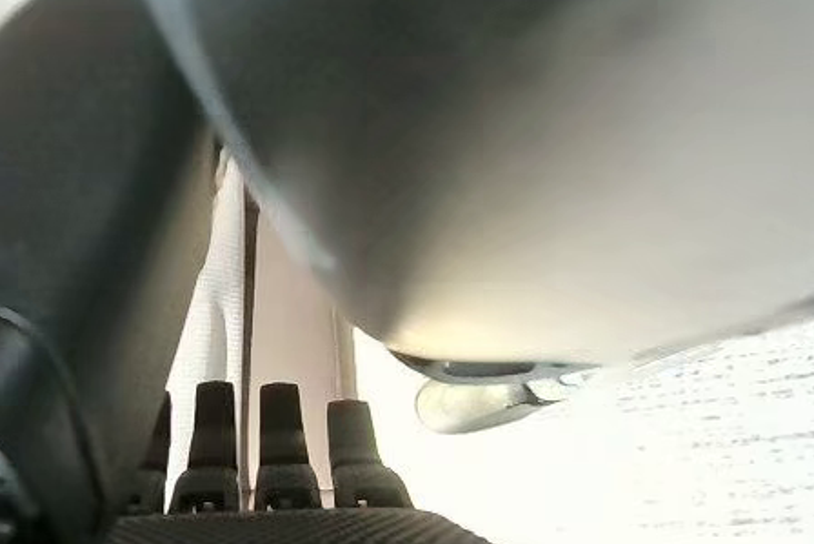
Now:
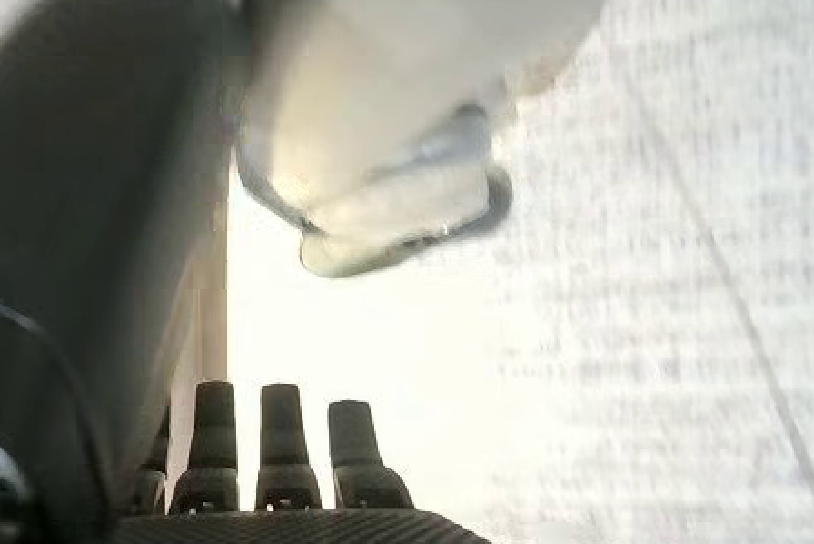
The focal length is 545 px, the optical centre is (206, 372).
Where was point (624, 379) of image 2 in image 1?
[781, 532]
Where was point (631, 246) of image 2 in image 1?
[764, 394]
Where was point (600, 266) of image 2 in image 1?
[734, 416]
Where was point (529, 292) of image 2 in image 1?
[662, 443]
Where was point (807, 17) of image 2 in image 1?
out of view
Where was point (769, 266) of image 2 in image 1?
out of view
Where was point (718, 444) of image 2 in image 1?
out of view
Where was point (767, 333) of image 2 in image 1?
out of view
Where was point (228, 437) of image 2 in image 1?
on the gripper
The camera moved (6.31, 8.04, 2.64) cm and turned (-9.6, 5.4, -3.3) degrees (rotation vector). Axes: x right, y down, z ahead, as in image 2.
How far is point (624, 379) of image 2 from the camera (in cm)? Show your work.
Match in image 1: (781, 532)
Lens distortion: small
Corrected for the turn = (781, 532) rotated by (9.6, -5.4, 3.3) degrees = (658, 455)
Shift in y = 455 − 379 = 76 px
Pixels from centre = 455 − 372 = 83 px
Depth = (focal length × move down − pixels from centre × move ahead) ÷ shift = (545 × 8.04 − 83 × 2.64) ÷ 76 = (4381.8 − 219.12) ÷ 76 = 4162.68 ÷ 76 = 54.8 cm
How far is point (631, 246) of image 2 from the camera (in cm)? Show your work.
Match in image 1: (764, 394)
Lens distortion: small
Corrected for the turn = (764, 394) rotated by (9.6, -5.4, 3.3) degrees = (670, 333)
Shift in y = 333 − 246 = 87 px
Pixels from centre = 333 − 372 = -39 px
Depth = (focal length × move down − pixels from centre × move ahead) ÷ shift = (545 × 8.04 − (-39) × 2.64) ÷ 87 = (4381.8 − (-102.96)) ÷ 87 = 4484.76 ÷ 87 = 51.5 cm
